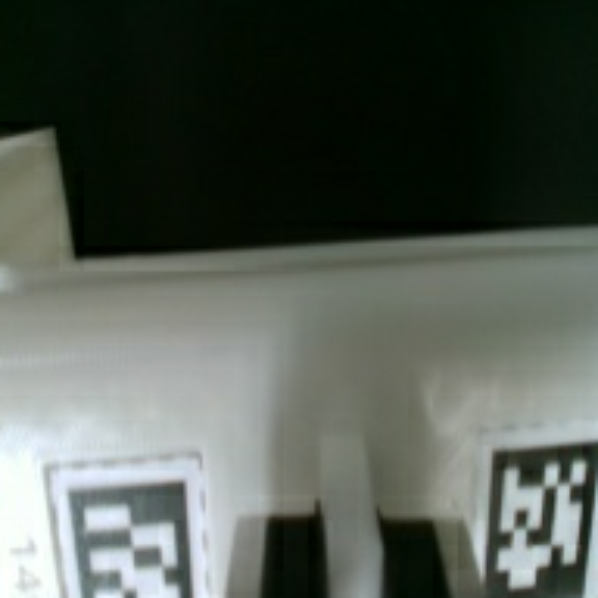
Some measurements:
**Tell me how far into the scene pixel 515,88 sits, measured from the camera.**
~13.5 cm

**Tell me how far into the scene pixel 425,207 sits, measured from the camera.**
~14.0 cm

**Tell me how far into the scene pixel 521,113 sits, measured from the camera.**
~13.6 cm

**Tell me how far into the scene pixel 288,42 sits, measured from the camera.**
~13.1 cm

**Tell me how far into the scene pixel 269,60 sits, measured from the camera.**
~13.2 cm

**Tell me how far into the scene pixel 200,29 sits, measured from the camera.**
~13.0 cm

